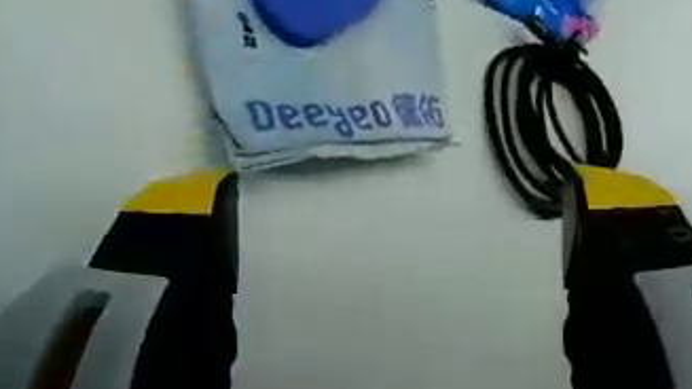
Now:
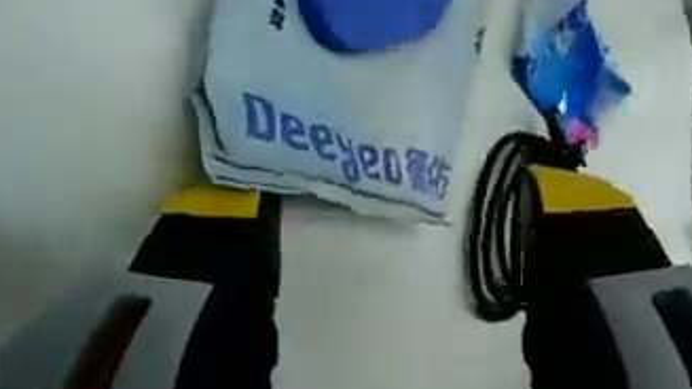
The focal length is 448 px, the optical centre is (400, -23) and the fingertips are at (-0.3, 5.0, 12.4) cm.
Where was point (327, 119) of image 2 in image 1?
[314, 97]
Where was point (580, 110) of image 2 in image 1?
[571, 6]
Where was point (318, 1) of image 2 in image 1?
[277, 16]
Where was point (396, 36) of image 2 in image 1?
[352, 14]
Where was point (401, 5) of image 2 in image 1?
out of view
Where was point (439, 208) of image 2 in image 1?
[441, 134]
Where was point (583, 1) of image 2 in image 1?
out of view
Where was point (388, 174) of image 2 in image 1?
[379, 121]
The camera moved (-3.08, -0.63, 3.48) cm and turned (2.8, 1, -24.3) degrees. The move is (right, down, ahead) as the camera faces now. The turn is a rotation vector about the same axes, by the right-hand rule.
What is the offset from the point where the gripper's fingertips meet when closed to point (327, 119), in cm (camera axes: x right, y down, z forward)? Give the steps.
Same point in image 1: (314, 97)
Lens distortion: small
With the camera's turn undone = (314, 97) rotated by (-2.8, -1, 24.3) degrees = (258, 72)
Disparity in x = 258 - 327 = -69 px
Pixels from centre = 258 - 400 = -142 px
Depth = (focal length × move right - pixels from centre × move ahead) / disparity = (448 × (-3.08) - (-142) × 3.48) / (-69) = (-1379.84 - (-494.16)) / (-69) = -885.68 / (-69) = 12.8 cm
Right of the camera ≈ -2.2 cm
Down from the camera ≈ 4.2 cm
From the fingertips = (right, down, depth) - fingertips = (-2.2, 4.2, 12.8) - (-0.3, 5.0, 12.4) = (-1.9, -0.8, 0.4) cm
Between the fingers? yes
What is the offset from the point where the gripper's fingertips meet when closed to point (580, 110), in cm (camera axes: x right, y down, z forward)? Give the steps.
Same point in image 1: (571, 6)
Lens distortion: too large to triangulate
Estimated depth ≈ 29.8 cm
Right of the camera ≈ 13.2 cm
Down from the camera ≈ 9.7 cm
From the fingertips = (right, down, depth) - fingertips = (13.2, 9.7, 29.8) - (-0.3, 5.0, 12.4) = (13.5, 4.7, 17.4) cm
Between the fingers? no
